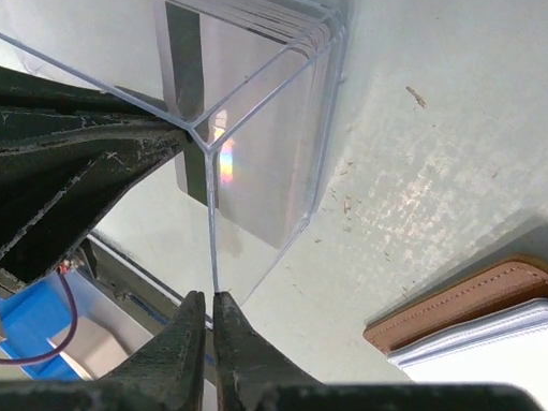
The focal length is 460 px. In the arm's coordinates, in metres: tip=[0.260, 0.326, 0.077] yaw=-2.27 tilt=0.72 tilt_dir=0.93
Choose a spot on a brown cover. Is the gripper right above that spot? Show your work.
Brown cover: pixel (520, 279)
Going straight down, the gripper lands at: (316, 190)
Offset right in the picture ≈ 0.072 m
Offset up in the picture ≈ 0.014 m, ignoring height (the point only appears below the landing spot because of the viewpoint)
Picture right, in the arm's axes = (cos(yaw), sin(yaw)) = (cos(-2.27), sin(-2.27)) = (-0.644, -0.765)
Picture up, in the arm's axes = (-sin(yaw), cos(yaw)) = (0.765, -0.644)
Move = offset right × picture right + offset up × picture up = 0.072 × (-0.644, -0.765) + 0.014 × (0.765, -0.644) = (-0.036, -0.064) m
Goal = tip + move = (0.260, 0.326) + (-0.036, -0.064) = (0.224, 0.262) m
Distance to move = √((-0.036)² + (-0.064)²) = 0.073 m
Lined up (within 0.02 m)? 0.073 ≥ 0.02, so no
